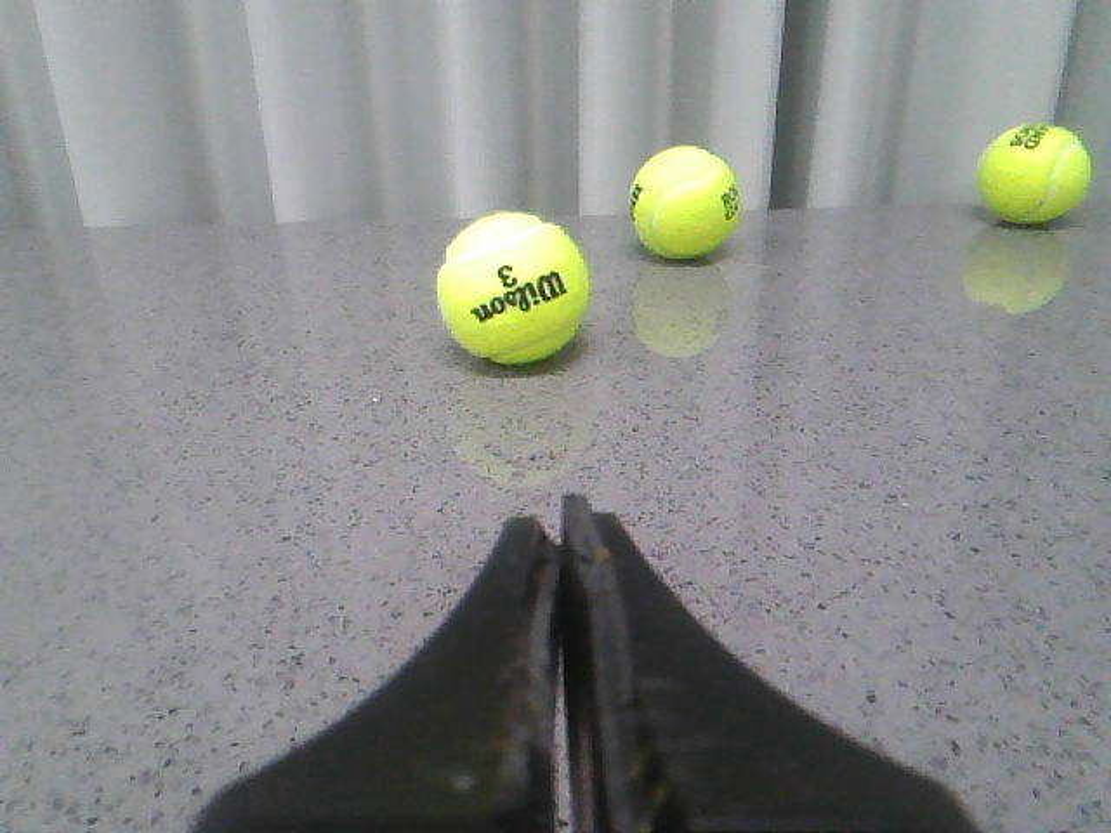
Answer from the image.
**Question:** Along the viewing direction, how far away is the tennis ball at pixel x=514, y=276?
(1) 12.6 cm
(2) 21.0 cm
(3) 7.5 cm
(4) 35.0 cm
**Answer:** (4)

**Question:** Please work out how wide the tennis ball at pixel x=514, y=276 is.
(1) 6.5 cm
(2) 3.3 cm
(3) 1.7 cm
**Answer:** (1)

